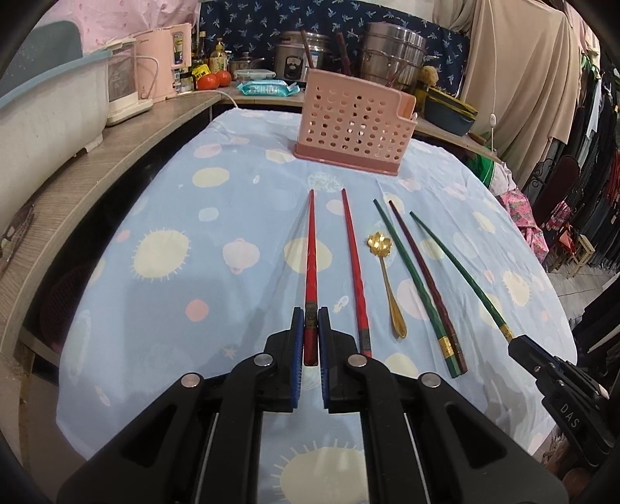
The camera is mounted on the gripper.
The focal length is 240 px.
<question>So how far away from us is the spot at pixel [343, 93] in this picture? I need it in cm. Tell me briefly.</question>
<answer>It's roughly 28.6 cm from the lens.</answer>
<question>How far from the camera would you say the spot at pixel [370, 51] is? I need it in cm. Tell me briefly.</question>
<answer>Roughly 65.8 cm.</answer>
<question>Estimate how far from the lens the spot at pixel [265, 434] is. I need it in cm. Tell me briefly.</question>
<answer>It's about 11.9 cm away.</answer>
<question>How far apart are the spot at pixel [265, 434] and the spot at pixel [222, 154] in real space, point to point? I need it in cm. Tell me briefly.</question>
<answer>Roughly 36.4 cm in a straight line.</answer>
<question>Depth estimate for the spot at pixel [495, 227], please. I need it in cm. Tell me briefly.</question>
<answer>Roughly 34.3 cm from the viewpoint.</answer>
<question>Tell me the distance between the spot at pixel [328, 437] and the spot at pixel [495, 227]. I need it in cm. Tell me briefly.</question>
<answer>Approximately 43.1 cm.</answer>
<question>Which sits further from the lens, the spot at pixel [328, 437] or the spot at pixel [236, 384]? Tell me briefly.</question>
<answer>Looks like the spot at pixel [328, 437].</answer>
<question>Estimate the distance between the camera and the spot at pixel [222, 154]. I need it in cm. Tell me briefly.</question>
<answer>That's 33.6 cm.</answer>
